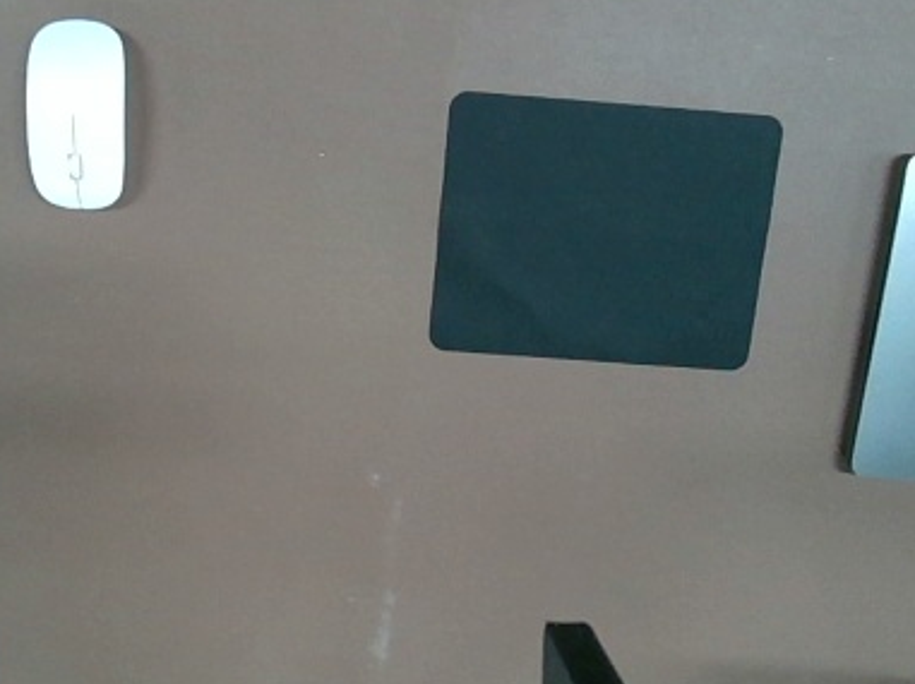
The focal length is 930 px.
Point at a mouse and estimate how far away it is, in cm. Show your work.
Position in the image: (75, 66)
Edge pixels: (76, 20), (76, 207)
Span in the image = 207 − 20 = 187 px
Real span ≈ 11.1 cm
Depth = focal length × real span ÷ span in the image = 930 × 11.1 ÷ 187 = 55.2 cm
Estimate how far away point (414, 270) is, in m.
0.586
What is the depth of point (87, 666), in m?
0.634
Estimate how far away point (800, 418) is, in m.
0.606
